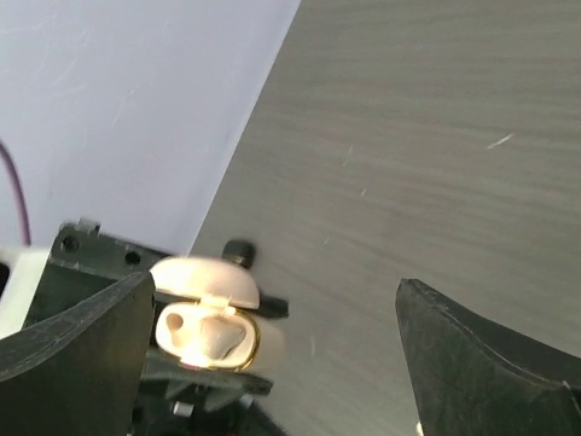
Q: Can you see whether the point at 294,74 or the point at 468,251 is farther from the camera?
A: The point at 294,74
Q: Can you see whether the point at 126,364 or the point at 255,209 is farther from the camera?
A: The point at 255,209
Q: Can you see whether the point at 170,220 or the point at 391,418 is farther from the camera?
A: The point at 170,220
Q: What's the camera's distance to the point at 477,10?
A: 52.9 cm
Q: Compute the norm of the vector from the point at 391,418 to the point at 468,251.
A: 17.4 cm
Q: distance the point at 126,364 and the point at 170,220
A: 71.5 cm
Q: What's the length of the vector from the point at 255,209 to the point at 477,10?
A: 37.2 cm
